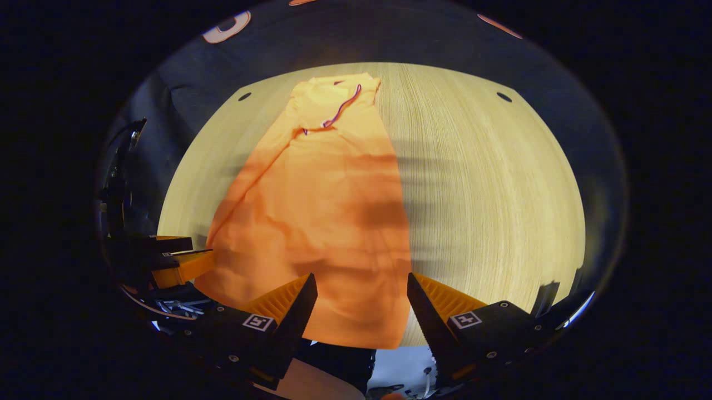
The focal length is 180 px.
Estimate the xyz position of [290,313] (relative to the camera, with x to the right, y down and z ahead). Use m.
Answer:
(-0.042, 0.077, 0.087)

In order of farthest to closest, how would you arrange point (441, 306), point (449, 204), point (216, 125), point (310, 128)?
point (216, 125) > point (310, 128) > point (449, 204) > point (441, 306)

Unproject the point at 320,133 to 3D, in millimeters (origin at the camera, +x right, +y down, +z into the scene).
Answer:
(-67, -150, 304)

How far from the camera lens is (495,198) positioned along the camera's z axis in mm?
221

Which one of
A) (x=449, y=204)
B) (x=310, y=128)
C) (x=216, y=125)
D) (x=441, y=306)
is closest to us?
(x=441, y=306)

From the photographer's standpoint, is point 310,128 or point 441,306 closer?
point 441,306

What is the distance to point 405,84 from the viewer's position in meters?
0.369

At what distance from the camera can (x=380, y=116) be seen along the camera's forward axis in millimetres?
317

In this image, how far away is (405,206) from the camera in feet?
0.780

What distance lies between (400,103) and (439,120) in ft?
0.327

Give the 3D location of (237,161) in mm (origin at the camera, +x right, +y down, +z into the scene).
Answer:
(-254, -103, 307)

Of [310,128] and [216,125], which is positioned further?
[216,125]

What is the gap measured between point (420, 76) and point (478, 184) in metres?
0.438

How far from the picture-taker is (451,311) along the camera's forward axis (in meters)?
0.078

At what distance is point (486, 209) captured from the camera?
215 millimetres

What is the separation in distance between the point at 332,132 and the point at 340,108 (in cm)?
8.6

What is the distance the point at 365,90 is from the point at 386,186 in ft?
1.021

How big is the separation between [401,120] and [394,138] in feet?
0.199

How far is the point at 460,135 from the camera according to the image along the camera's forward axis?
0.280 m

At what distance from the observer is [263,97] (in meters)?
0.420

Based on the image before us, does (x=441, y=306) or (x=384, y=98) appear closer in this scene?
(x=441, y=306)

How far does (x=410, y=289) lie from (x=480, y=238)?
14.4 centimetres

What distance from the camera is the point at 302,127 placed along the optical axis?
312 millimetres
